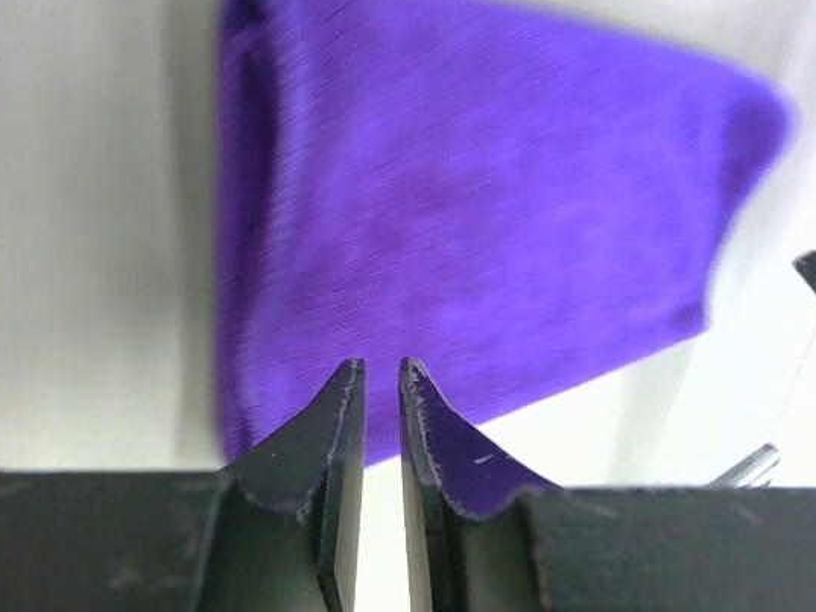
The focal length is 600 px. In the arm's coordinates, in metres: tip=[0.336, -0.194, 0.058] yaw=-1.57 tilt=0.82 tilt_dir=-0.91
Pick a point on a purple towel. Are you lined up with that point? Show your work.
Purple towel: at (488, 190)
Where the gripper would land if it went straight down: (323, 338)
Error right in the image ≈ 0.063 m
Error up in the image ≈ 0.032 m
Image right, in the arm's axes = (cos(yaw), sin(yaw)) = (cos(-1.57), sin(-1.57)) = (0.001, -1.000)
Image up, in the arm's axes = (-sin(yaw), cos(yaw)) = (1.000, 0.001)
Move = error right × image right + error up × image up = 0.063 × (0.001, -1.000) + 0.032 × (1.000, 0.001) = (0.032, -0.063) m
Target = tip + move = (0.336, -0.194) + (0.032, -0.063) = (0.368, -0.257) m
Length of the move = √(0.032² + (-0.063)²) = 0.071 m
Lined up (within 0.02 m)? 0.071 ≥ 0.02, so no
